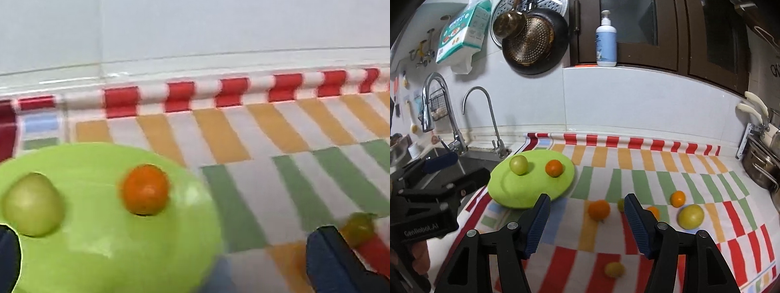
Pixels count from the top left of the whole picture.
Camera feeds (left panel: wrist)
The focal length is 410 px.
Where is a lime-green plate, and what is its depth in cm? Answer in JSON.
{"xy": [94, 288], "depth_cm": 27.1}
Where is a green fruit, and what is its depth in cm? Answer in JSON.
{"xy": [34, 204], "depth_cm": 29.6}
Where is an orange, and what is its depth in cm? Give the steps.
Location: (145, 189)
Opposite edges: (140, 216), (148, 164)
Apparent size = √((148 - 140)² + (216 - 164)²) = 53 px
True size ≈ 4.3 cm
Depth = focal length · true size / apparent size = 410 · 4.3 / 53 = 33.3 cm
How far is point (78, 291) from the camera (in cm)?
26.9
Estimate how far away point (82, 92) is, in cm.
45.8
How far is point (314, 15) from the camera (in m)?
0.50
